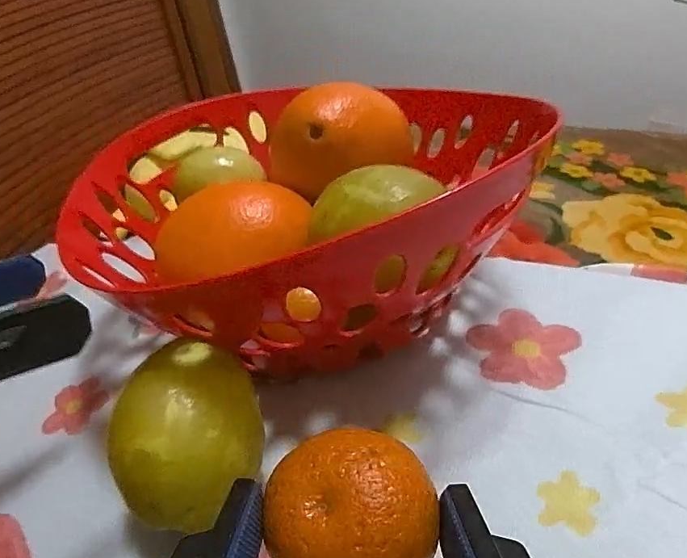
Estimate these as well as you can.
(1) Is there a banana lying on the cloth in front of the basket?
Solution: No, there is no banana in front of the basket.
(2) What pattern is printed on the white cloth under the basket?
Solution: Red and yellow flowers
(3) the surface at (612, 169) or the mandarin at (351, 514) nearer to camera
Solution: the mandarin at (351, 514)
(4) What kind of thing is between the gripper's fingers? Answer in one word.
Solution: Mandarin
